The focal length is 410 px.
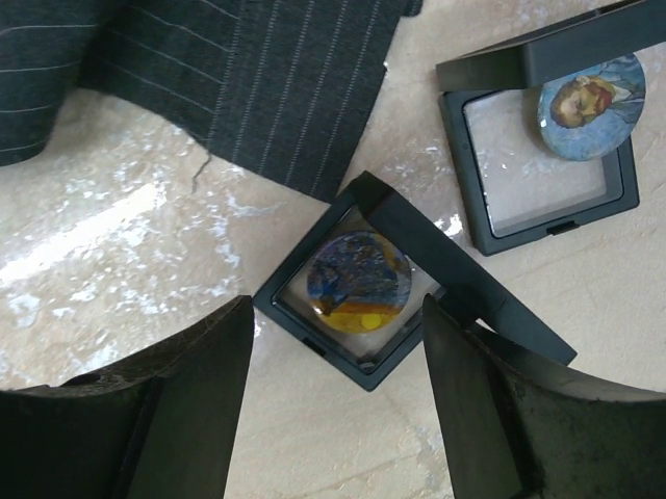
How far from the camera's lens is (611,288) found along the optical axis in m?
0.190

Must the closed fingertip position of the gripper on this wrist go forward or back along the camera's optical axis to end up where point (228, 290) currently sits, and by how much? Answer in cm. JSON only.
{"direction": "forward", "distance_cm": 3.3}

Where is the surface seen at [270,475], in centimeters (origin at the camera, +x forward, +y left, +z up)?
(20.8, 3.7, -11.3)

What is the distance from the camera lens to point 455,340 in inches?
4.22

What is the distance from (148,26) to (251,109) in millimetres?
46

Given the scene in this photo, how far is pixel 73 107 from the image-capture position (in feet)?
0.526

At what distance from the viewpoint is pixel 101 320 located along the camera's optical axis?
183 mm

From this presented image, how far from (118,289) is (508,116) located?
183 millimetres

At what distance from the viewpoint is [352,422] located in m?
0.202

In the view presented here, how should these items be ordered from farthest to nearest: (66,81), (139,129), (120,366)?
(139,129)
(66,81)
(120,366)

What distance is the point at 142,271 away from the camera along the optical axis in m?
0.178

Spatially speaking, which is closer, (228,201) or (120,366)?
(120,366)

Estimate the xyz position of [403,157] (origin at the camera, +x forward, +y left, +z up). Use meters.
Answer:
(0.171, -0.026, 0.041)

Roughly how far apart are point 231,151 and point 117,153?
0.155 feet

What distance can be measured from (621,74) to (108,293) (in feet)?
0.750

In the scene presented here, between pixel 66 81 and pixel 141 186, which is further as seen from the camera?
pixel 141 186

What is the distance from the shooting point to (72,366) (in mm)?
188

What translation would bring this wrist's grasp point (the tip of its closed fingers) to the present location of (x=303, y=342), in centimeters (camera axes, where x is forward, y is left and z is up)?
(3.3, 1.6, -2.1)

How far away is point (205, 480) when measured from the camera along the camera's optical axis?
0.097 metres

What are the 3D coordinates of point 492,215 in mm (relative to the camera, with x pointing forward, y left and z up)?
(178, -66, 17)

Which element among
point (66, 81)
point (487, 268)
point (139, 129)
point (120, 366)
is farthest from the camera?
point (487, 268)

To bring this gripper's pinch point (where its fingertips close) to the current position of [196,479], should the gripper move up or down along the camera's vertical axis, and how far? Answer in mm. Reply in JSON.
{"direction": "down", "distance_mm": 33}

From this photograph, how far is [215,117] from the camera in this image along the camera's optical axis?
0.161 metres

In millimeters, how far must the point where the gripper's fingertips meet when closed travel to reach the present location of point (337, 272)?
21

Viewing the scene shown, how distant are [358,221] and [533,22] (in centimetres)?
10.5

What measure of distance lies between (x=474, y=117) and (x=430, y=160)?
2.4cm

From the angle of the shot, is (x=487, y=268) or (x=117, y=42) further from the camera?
(x=487, y=268)
